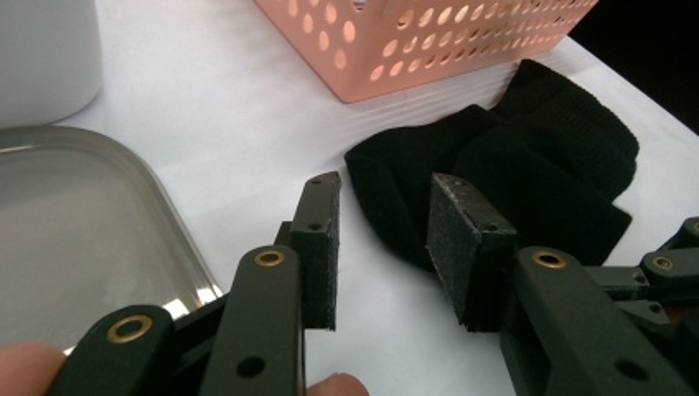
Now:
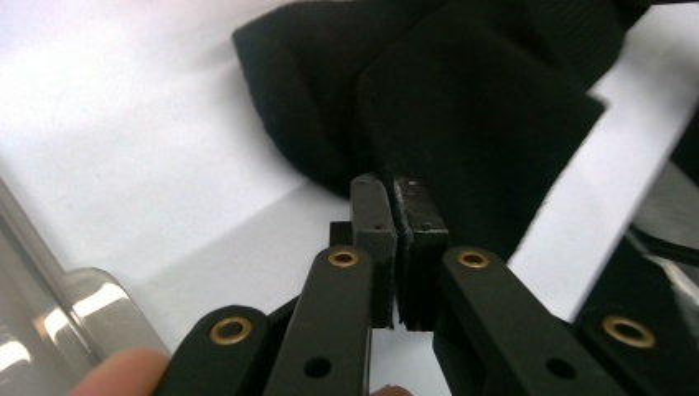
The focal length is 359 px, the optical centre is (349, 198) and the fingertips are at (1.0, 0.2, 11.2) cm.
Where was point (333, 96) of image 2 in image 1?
[418, 198]
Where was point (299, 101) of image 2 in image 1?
[395, 202]
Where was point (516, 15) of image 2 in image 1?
[549, 142]
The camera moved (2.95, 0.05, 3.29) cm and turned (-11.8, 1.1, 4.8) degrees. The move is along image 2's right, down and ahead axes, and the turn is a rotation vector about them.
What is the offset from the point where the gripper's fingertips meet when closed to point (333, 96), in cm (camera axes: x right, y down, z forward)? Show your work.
Match in image 1: (418, 198)
Lens distortion: small
With the camera's turn undone = (418, 198) rotated by (11.8, -1.1, -4.8) degrees = (409, 118)
Shift in x = 409 - 333 = 76 px
Pixels from centre = 409 - 349 = 60 px
Depth = (focal length * move right - pixels from centre * move ahead) / shift = (359 * 2.95 - 60 * 3.29) / 76 = (1059.05 - 197.4) / 76 = 861.65 / 76 = 11.3 cm
Right of the camera = (x - centre x) * depth / focal length = (333 - 349) * 11.3 / 359 = -0.5 cm
Down from the camera = (y - centre y) * depth / focal length = (96 - 198) * 11.3 / 359 = -3.2 cm
Offset = (right, down, depth) - fingertips = (-0.5, -3.2, 11.3) - (1.0, 0.2, 11.2) = (-1.5, -3.4, 0.1) cm
Between the fingers? no
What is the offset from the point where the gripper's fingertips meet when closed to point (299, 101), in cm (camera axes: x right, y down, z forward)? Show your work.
Match in image 1: (395, 202)
Lens distortion: small
With the camera's turn undone = (395, 202) rotated by (11.8, -1.1, -4.8) degrees = (386, 124)
Shift in x = 386 - 299 = 87 px
Pixels from centre = 386 - 349 = 37 px
Depth = (focal length * move right - pixels from centre * move ahead) / shift = (359 * 2.95 - 37 * 3.29) / 87 = (1059.05 - 121.73) / 87 = 937.32 / 87 = 10.8 cm
Right of the camera = (x - centre x) * depth / focal length = (299 - 349) * 10.8 / 359 = -1.5 cm
Down from the camera = (y - centre y) * depth / focal length = (101 - 198) * 10.8 / 359 = -2.9 cm
Offset = (right, down, depth) - fingertips = (-1.5, -2.9, 10.8) - (1.0, 0.2, 11.2) = (-2.5, -3.1, -0.4) cm
Between the fingers? no
